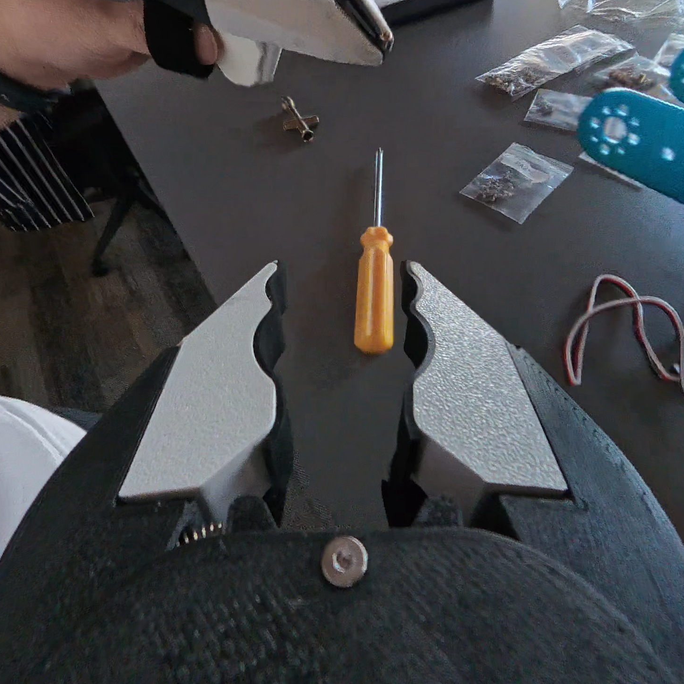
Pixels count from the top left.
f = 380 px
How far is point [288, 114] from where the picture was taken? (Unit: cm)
26.6 cm
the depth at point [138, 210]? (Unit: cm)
176.0 cm
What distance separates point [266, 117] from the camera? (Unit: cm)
26.8 cm
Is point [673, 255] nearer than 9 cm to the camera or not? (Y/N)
N
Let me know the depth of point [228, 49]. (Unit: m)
0.151 m
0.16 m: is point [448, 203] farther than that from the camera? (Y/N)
Y
